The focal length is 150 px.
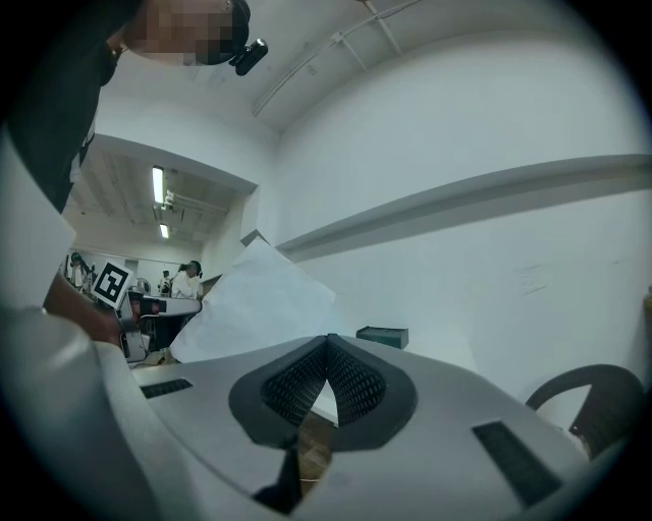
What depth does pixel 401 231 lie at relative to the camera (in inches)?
31.79

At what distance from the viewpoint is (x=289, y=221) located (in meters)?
1.234

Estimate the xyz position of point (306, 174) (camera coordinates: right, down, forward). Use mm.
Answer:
(-174, -718, 1183)

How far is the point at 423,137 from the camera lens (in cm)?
60.3

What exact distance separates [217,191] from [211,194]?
21.8 cm

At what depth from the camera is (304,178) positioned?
1192 mm

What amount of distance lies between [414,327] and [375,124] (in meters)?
1.257

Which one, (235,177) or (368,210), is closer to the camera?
(368,210)

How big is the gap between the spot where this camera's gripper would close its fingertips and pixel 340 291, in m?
0.937

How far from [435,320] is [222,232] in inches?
153.83

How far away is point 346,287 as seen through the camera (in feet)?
3.280

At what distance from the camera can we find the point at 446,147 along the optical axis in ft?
1.732

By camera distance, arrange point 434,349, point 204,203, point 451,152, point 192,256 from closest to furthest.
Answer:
point 451,152
point 434,349
point 204,203
point 192,256

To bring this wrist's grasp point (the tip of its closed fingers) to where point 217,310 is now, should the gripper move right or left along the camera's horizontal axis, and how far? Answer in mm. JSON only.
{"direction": "left", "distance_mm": 194}

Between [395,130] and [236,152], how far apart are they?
4.772 feet

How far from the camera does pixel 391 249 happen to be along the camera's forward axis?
837 mm

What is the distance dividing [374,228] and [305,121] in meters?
1.529

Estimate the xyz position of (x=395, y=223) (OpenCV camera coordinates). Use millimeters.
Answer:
(396, -215, 833)

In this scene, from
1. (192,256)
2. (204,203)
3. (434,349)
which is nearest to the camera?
(434,349)

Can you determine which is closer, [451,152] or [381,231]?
[451,152]

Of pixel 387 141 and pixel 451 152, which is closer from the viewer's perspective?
pixel 451 152

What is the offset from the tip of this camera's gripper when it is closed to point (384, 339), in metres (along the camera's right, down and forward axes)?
(0.279, 0.320, 0.553)

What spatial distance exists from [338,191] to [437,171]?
570 mm

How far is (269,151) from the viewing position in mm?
1540

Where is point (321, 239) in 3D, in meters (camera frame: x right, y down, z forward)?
(-0.044, -0.164, 1.196)

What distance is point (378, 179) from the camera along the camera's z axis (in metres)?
0.759

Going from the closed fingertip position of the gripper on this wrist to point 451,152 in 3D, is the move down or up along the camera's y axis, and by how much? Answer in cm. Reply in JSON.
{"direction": "up", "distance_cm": 56.2}
